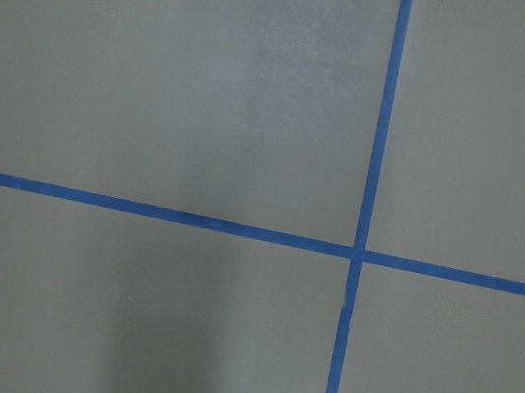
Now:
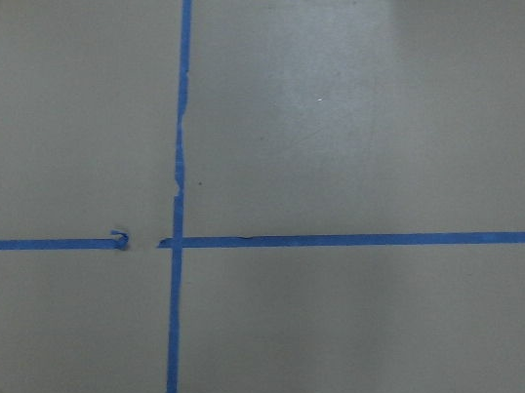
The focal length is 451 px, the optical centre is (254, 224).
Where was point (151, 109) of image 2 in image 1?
out of view
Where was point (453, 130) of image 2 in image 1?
[218, 103]
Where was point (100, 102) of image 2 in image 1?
out of view
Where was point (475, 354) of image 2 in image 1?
[168, 338]
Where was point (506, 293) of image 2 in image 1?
[218, 283]
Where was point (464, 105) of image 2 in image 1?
[237, 80]
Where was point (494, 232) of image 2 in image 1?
[225, 220]
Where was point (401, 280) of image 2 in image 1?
[117, 248]
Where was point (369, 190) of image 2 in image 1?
[112, 147]
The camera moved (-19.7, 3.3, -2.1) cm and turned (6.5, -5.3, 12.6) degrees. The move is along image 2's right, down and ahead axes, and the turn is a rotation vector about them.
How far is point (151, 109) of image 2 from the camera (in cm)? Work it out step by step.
In image 1: out of view, so can't triangulate
Depth ≈ 45.7 cm
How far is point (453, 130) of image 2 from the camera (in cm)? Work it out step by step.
In image 1: (218, 103)
Lens distortion: small
Corrected for the turn = (218, 103) rotated by (-6.5, 5.3, -12.6) degrees = (241, 162)
Shift in x = 241 - 453 = -212 px
Pixels from centre = 241 - 254 = -13 px
Depth = (focal length × move right - pixels from centre × move ahead) / shift = (451 × (-19.7) - (-13) × (-2.1)) / (-212) = (-8884.7 - 27.3) / (-212) = -8912 / (-212) = 42.0 cm
